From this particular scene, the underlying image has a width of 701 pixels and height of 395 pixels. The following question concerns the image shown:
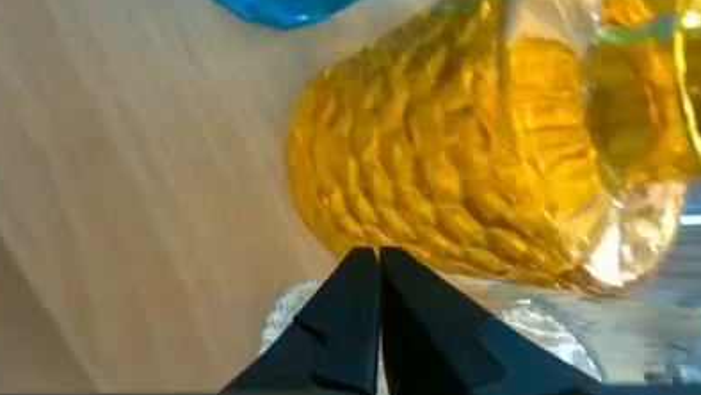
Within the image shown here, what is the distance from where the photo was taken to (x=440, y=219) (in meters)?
0.12

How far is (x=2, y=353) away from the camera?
148mm

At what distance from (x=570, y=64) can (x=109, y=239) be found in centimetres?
10.1

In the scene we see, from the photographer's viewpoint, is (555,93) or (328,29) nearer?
(555,93)

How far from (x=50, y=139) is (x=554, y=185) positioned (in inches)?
4.04

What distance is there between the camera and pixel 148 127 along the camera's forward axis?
0.442 feet

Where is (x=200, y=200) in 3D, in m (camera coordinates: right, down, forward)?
(-0.037, 0.001, 0.141)

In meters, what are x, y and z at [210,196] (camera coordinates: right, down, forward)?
(-0.035, 0.000, 0.143)

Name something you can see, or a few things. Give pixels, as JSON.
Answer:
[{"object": "yellow vase", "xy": [406, 237]}]

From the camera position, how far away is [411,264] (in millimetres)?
95

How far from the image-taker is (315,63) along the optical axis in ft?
0.55

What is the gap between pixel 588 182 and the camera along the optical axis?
0.11 m

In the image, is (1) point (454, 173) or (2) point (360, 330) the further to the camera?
(1) point (454, 173)

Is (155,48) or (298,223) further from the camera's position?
(298,223)

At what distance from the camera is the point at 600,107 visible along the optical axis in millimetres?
105

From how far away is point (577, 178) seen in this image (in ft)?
0.35

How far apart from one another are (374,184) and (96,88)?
2.63 inches

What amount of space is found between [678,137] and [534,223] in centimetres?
2.8
